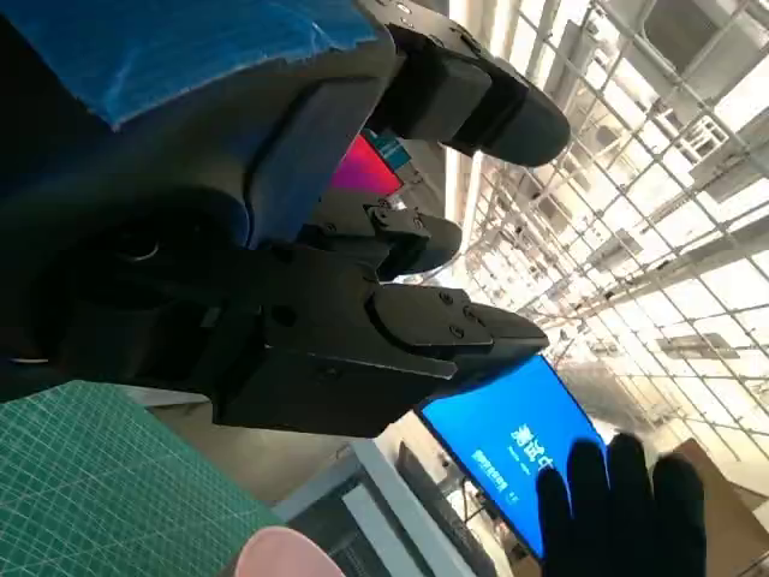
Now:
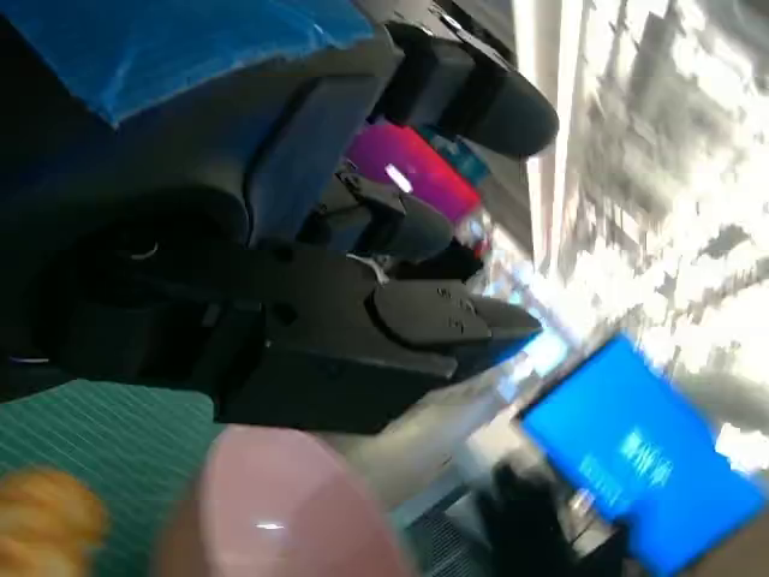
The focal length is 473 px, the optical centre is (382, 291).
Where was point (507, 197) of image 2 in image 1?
[424, 186]
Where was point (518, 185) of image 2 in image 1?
[437, 180]
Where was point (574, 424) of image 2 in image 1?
[472, 415]
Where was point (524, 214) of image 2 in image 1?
[439, 209]
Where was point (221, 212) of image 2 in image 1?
on the gripper
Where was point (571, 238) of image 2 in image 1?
[480, 232]
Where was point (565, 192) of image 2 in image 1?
[478, 188]
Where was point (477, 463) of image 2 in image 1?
[374, 451]
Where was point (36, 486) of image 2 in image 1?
out of view
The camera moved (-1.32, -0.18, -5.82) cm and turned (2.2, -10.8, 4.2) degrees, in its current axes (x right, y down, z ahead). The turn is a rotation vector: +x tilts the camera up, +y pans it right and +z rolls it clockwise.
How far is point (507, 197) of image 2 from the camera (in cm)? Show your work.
In image 1: (424, 186)
Lens distortion: small
Without the rotation = (424, 186) rotated by (-2.2, 10.8, -4.2) degrees = (508, 196)
Parallax in x = 508 - 507 = 1 px, too small to triangulate
Depth by eye: about 494.7 cm
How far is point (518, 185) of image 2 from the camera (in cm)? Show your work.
In image 1: (437, 180)
Lens distortion: small
Without the rotation = (437, 180) rotated by (-2.2, 10.8, -4.2) degrees = (522, 188)
Parallax in x = 522 - 518 = 4 px, too small to triangulate
Depth by eye: about 494.3 cm
